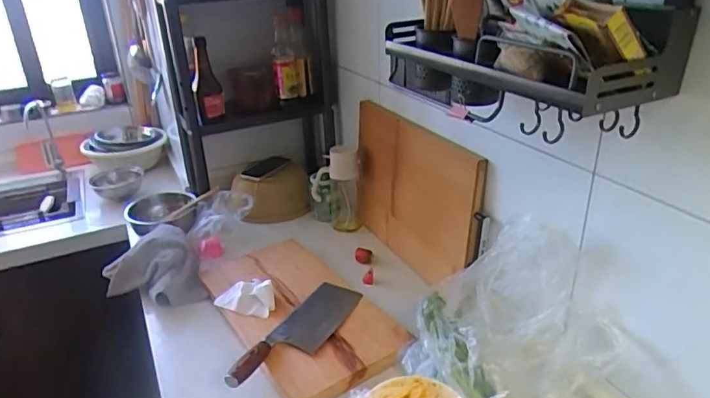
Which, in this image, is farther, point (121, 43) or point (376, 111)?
point (121, 43)

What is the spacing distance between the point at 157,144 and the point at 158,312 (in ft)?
2.71

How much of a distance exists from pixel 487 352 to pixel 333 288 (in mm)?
379

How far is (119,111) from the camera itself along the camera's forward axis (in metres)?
1.81

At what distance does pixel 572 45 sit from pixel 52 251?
53.76 inches

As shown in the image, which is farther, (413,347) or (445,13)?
(413,347)

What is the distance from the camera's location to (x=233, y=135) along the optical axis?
137.0 centimetres

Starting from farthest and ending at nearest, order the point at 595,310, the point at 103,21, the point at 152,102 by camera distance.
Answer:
the point at 103,21
the point at 152,102
the point at 595,310

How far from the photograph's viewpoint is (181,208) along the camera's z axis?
4.534ft

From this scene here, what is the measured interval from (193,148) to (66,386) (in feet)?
2.75

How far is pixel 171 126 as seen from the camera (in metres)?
1.67

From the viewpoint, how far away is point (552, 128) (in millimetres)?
636

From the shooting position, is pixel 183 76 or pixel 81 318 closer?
pixel 183 76

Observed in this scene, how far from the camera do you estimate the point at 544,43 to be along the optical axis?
58.3cm

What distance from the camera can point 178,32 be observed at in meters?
1.18

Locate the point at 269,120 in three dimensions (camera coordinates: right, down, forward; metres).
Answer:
(-0.233, -0.213, 1.407)

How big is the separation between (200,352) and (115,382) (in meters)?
0.84

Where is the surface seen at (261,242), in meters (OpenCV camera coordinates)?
(-0.239, 0.110, 1.325)

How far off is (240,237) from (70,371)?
0.72m

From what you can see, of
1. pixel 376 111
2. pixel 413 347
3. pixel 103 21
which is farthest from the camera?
pixel 103 21

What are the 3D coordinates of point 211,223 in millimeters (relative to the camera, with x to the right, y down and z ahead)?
(-345, 59, 1255)

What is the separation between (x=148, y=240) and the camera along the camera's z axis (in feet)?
3.92

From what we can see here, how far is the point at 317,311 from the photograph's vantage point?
1.01m
